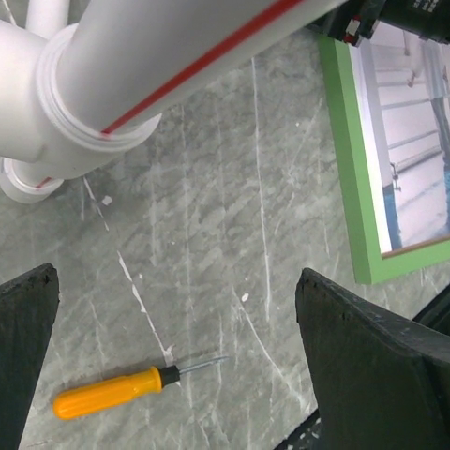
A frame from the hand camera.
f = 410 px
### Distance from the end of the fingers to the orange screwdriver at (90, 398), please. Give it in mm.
162 mm

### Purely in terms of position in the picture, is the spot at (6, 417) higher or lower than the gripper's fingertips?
lower

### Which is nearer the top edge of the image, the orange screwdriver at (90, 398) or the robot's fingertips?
the robot's fingertips

